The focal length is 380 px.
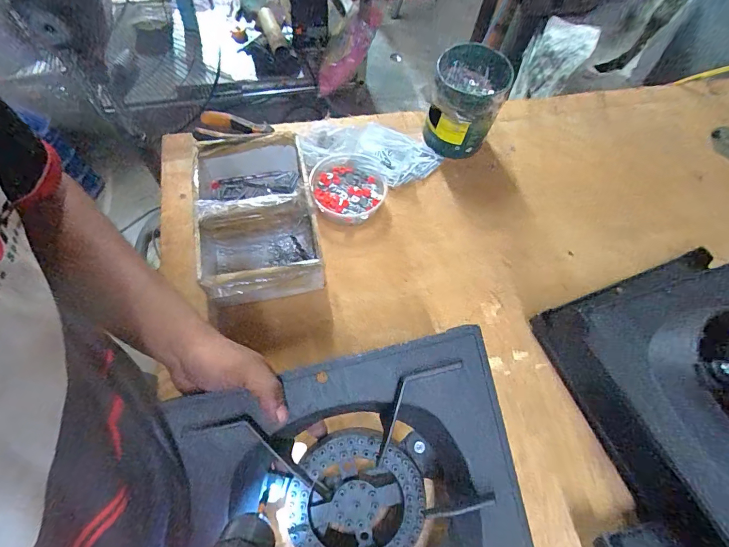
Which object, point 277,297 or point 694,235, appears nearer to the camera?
point 277,297

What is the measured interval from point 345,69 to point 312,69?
15.8 centimetres

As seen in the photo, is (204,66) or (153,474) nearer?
(153,474)

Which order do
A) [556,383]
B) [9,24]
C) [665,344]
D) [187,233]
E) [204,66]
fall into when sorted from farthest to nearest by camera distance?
[204,66] > [9,24] > [187,233] > [556,383] > [665,344]

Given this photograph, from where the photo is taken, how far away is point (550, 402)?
1.539 ft

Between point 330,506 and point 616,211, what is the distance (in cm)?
59.7

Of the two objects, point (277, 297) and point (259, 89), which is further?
point (259, 89)

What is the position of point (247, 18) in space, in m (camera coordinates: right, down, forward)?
(-0.490, -1.072, 1.591)

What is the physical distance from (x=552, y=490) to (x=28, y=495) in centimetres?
46.8

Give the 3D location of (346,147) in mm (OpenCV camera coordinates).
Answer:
(-28, -193, 581)

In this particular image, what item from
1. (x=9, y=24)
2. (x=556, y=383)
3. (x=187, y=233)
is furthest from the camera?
(x=9, y=24)

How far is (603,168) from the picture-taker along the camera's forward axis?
2.133ft

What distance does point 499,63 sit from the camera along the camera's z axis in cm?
57.5

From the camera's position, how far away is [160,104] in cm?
145.7

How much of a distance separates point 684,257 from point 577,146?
0.249m

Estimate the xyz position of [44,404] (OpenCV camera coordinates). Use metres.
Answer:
(-0.161, 0.066, 0.191)

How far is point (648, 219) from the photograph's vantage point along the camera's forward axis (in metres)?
0.600

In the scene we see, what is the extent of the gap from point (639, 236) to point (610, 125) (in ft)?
0.788

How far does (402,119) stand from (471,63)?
14.6 centimetres

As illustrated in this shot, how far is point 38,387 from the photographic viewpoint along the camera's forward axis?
0.189m

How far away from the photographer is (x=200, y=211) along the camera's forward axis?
463 mm

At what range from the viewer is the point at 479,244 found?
22.08 inches

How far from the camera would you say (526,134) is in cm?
67.3
